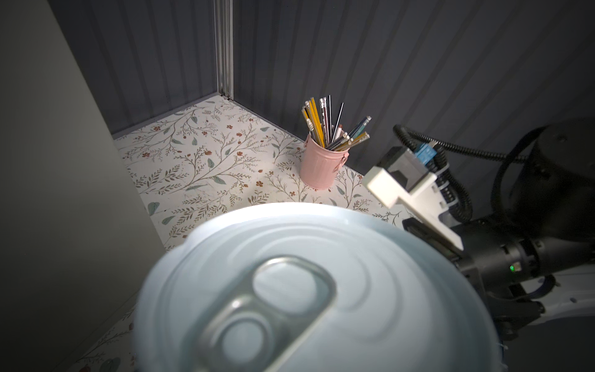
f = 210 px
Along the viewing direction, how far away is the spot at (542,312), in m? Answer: 0.243m
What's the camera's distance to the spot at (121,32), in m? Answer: 0.428m
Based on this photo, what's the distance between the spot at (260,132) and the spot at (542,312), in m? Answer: 0.606m
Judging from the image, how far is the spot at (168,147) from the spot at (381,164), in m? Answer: 0.496m
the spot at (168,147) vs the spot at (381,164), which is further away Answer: The spot at (168,147)
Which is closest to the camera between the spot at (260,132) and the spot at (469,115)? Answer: The spot at (469,115)
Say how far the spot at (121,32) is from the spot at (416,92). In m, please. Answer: 0.640m
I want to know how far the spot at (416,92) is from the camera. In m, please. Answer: 0.474m
